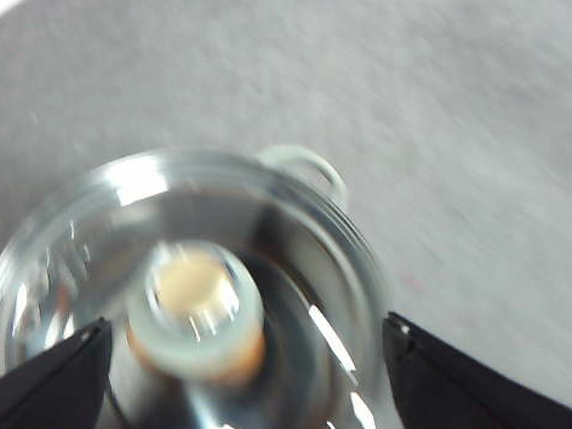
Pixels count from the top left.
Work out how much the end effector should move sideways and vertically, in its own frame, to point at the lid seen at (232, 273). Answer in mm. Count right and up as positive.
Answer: [-8, -55]
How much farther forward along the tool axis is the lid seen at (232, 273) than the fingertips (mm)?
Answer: 148
